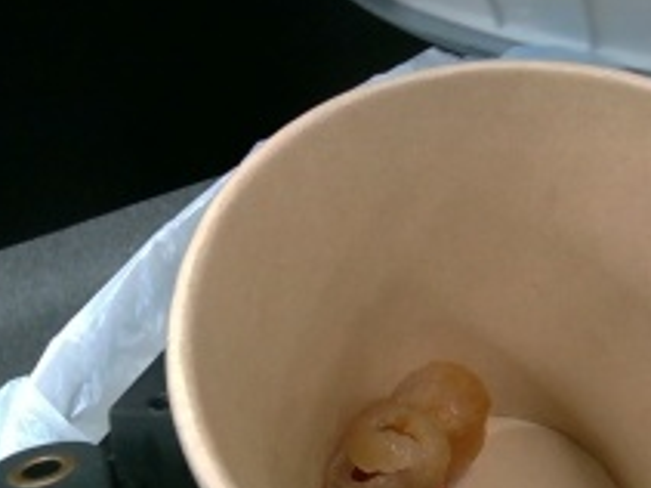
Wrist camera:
Input: Which is the more distant of the point at (75, 242) and the cup at pixel (529, 362)?
Output: point at (75, 242)
Input: From the camera, how far is the point at (16, 298) in meters? Round it. Just the number.
Output: 1.58
Input: Distance of the point at (66, 20) from the lens in meters? Round it. Just the number.
Output: 0.96
Input: Camera-wise, the point at (84, 242) or the point at (161, 486), which is closer?
Output: point at (161, 486)
Input: What depth would a depth sensor at the camera report for the point at (53, 78) in meters? Round it. Just the number.
Output: 1.05
